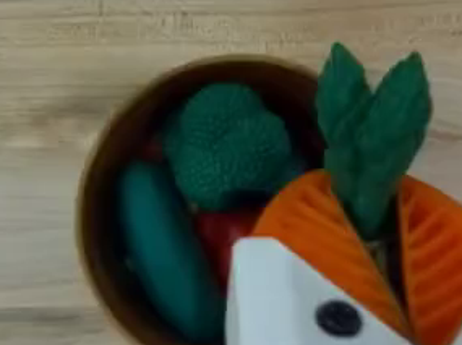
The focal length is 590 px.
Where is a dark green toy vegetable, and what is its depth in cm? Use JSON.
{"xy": [234, 161], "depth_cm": 27.8}
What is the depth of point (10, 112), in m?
0.33
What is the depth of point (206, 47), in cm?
33.8
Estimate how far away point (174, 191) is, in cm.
29.6
